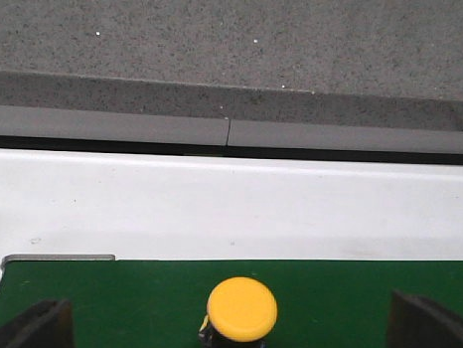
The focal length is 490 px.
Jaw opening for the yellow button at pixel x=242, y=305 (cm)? 3.9
